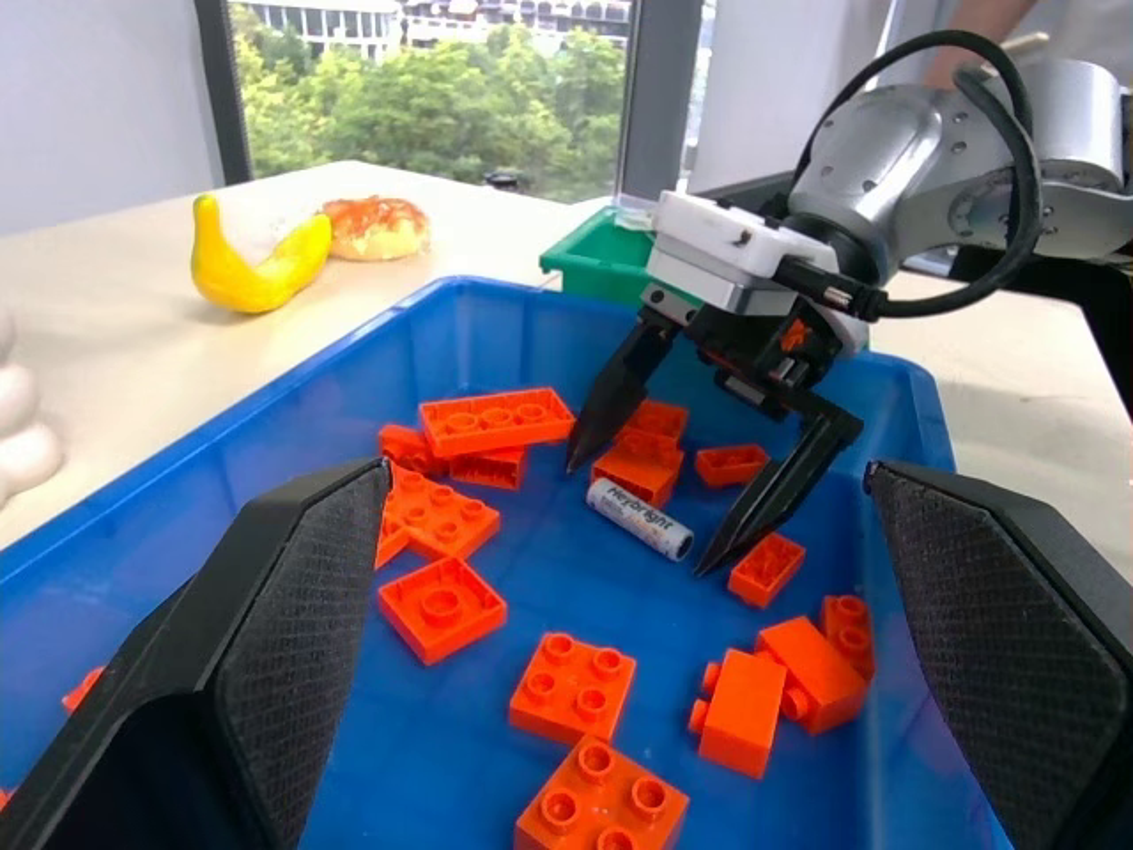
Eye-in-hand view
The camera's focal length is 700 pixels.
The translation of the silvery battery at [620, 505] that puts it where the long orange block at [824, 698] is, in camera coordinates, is 5 cm to the right, 5 cm down and 7 cm back.
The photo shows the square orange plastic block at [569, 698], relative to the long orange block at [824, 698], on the left.
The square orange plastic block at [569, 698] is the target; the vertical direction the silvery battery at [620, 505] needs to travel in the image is down.
